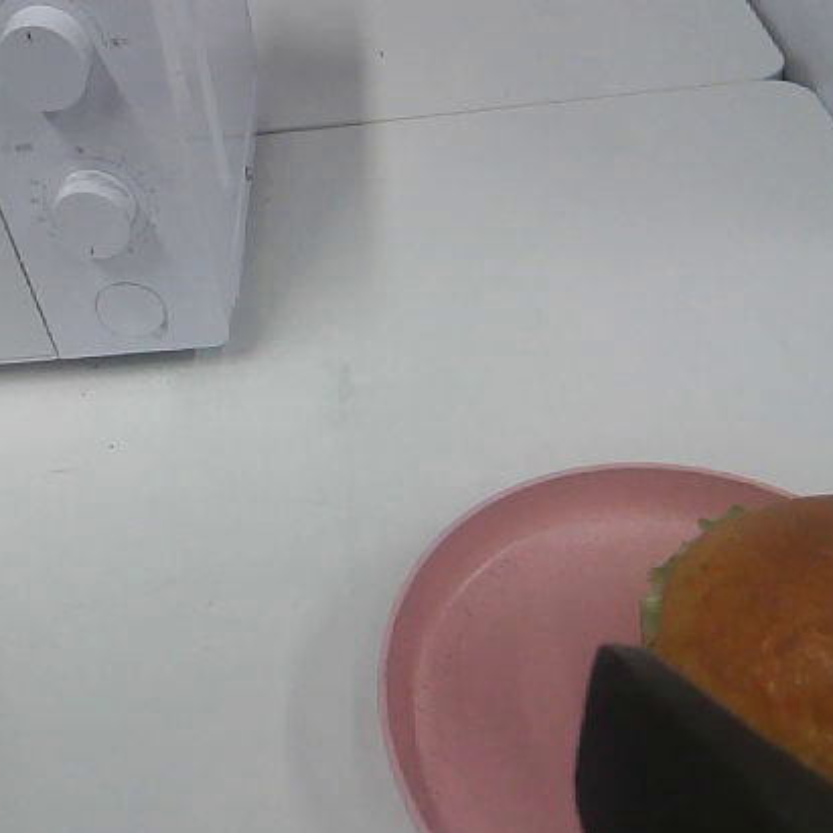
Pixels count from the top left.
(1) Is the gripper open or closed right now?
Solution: It isn't possible to tell, because only one dark part of the gripper is in view.
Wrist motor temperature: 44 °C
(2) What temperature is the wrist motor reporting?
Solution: The wrist motor is reporting 44 °C.
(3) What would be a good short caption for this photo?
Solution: Burger on a pink plate near a white appliance
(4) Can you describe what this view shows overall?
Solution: A burger bun with some green lettuce showing at its edge sits on a pink plate on a white surface. A white appliance with two round knobs stands at the upper left. A dark part of the gripper reaches in from the lower right.
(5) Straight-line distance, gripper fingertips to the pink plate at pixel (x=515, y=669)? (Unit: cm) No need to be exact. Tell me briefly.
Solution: It's 29 cm.
